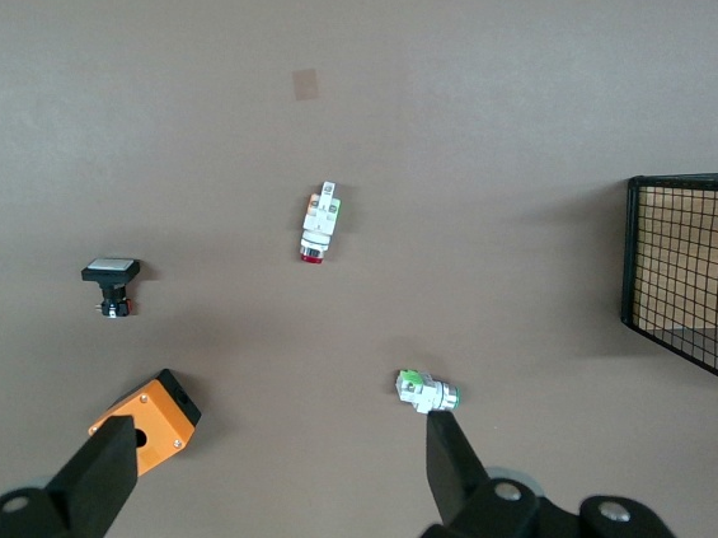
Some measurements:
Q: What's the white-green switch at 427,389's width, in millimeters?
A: Roughly 35 millimeters.
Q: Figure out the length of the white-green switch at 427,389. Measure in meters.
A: About 0.068 meters, I think.
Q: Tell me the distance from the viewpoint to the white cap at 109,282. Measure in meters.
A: It's 0.502 meters away.
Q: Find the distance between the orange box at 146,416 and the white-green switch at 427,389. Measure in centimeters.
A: Roughly 28.4 centimeters.
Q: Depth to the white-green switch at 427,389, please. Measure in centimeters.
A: The white-green switch at 427,389 sits about 50.6 centimeters away.
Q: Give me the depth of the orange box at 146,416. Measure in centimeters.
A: Its depth is about 48.7 centimeters.
